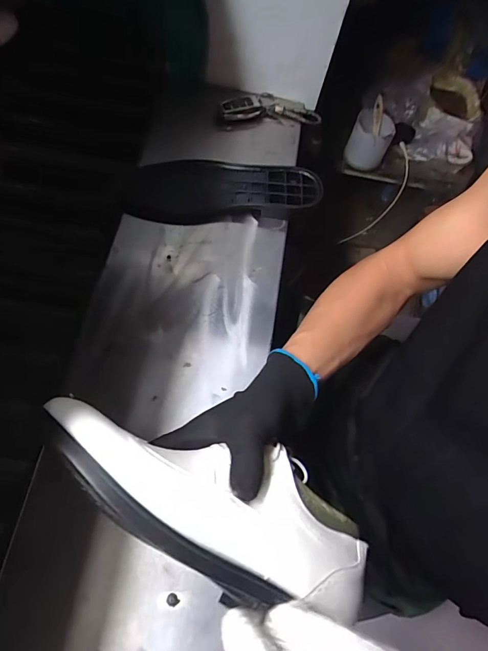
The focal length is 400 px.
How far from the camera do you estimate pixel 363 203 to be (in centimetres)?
132.5

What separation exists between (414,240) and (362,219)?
1.034 meters

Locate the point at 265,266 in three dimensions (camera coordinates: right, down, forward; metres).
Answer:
(0.030, -0.082, 0.549)

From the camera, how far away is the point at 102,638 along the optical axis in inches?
14.96

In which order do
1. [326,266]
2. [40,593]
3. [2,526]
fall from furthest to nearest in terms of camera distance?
[326,266] > [2,526] > [40,593]

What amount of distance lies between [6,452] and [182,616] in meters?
0.263

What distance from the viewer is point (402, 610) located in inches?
18.59

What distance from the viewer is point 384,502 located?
417 millimetres

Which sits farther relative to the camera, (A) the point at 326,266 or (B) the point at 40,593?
(A) the point at 326,266

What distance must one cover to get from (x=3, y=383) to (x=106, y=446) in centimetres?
28.4

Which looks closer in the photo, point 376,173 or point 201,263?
point 201,263

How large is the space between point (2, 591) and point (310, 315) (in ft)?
1.351

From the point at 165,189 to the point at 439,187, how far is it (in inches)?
28.89

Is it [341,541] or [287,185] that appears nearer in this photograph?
[341,541]

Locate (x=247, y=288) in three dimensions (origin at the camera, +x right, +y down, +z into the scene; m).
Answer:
(0.004, -0.049, 0.537)

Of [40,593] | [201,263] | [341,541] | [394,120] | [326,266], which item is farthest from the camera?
[326,266]

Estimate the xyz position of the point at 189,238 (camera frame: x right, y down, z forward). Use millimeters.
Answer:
(-76, -120, 553)

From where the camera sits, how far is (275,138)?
651 millimetres

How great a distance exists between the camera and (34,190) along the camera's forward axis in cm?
59.5

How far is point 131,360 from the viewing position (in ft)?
1.576

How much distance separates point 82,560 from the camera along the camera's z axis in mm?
405

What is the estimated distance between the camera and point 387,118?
0.902 metres

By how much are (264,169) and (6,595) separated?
589mm
